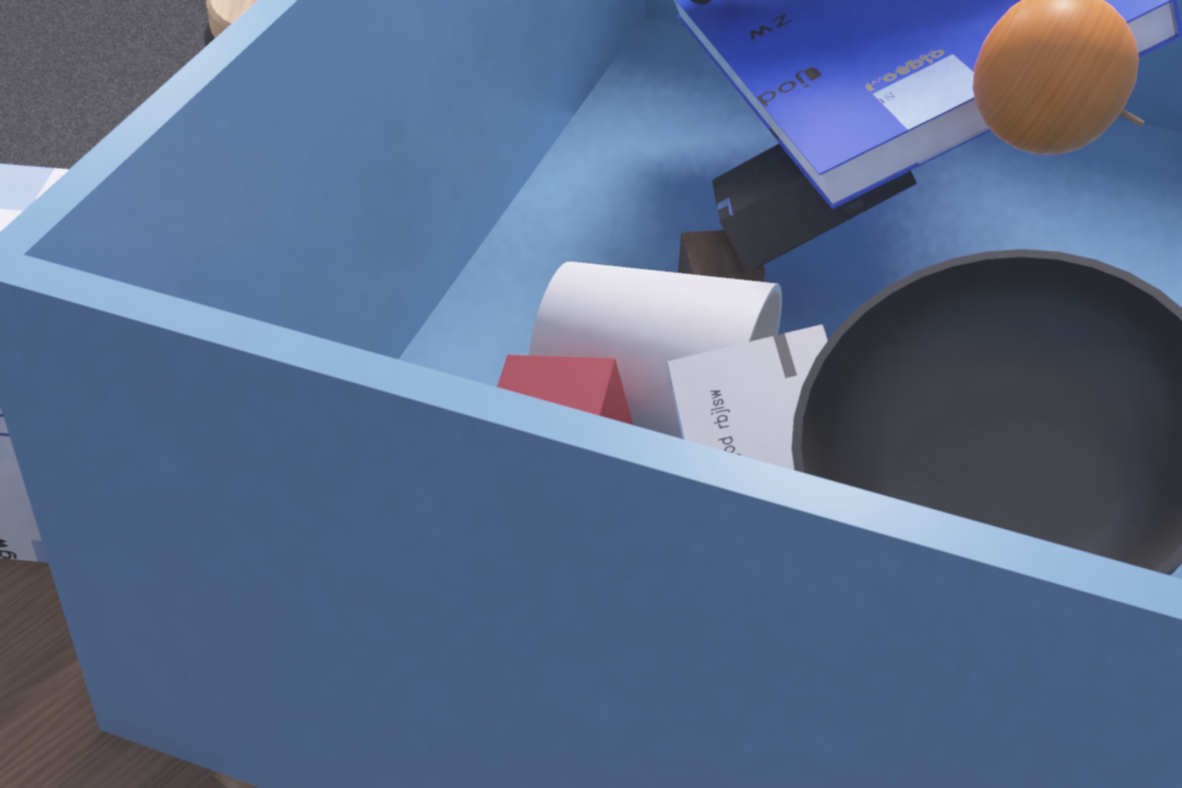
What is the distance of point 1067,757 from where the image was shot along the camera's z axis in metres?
0.406

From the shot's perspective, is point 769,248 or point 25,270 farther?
point 769,248

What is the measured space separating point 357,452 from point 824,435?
0.494 ft

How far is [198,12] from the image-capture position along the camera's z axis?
112.76 inches

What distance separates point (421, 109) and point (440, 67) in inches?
0.89

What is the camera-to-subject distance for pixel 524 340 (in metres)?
0.760

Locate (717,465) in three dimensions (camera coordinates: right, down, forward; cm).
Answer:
(3.2, 1.8, 39.4)

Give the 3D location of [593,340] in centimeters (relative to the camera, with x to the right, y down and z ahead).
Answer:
(0.1, -2.3, 66.1)

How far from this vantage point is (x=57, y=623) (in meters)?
0.628

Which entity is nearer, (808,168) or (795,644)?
(795,644)

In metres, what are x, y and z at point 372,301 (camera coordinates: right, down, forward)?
(-0.097, -0.041, 0.699)

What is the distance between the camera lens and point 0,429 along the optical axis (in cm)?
59.9

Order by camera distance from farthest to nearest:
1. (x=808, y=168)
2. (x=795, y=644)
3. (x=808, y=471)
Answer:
1. (x=808, y=168)
2. (x=808, y=471)
3. (x=795, y=644)

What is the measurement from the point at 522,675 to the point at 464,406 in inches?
4.08

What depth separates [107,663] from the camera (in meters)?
0.557

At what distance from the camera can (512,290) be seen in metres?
0.788

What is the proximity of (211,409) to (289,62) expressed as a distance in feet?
0.582

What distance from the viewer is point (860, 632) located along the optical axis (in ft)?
1.324

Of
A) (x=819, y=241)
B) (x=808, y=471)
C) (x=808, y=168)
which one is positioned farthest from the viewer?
(x=819, y=241)

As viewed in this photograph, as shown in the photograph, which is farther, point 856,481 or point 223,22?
point 223,22

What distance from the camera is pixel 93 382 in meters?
0.454

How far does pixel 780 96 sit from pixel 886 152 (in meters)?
0.074

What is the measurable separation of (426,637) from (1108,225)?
521 mm
